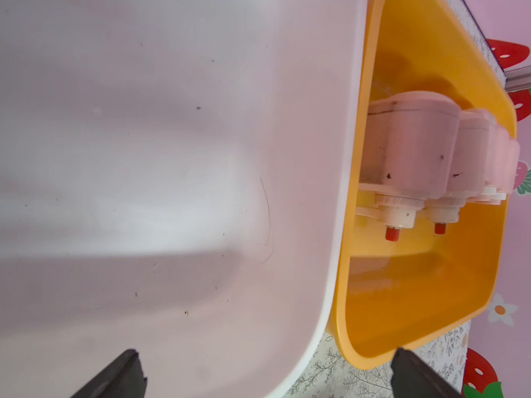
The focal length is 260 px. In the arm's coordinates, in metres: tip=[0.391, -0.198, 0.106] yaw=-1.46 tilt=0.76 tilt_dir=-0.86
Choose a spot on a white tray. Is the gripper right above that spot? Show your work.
White tray: at (130, 109)
Where the gripper would land: (184, 287)
Error right in the picture ~ -0.027 m
Error up in the picture ~ 0.098 m
Picture right, in the arm's axes = (cos(yaw), sin(yaw)) = (cos(-1.46), sin(-1.46)) = (0.111, -0.994)
Picture up, in the arm's axes = (-sin(yaw), cos(yaw)) = (0.994, 0.111)
Move = error right * picture right + error up * picture up = -0.027 * (0.111, -0.994) + 0.098 * (0.994, 0.111) = (0.094, 0.038) m
Target = tip + move = (0.391, -0.198) + (0.094, 0.038) = (0.485, -0.160) m
Length of the move = sqrt(0.094**2 + 0.038**2) = 0.101 m
Lined up (within 0.02 m)? 0.101 >= 0.02, so no
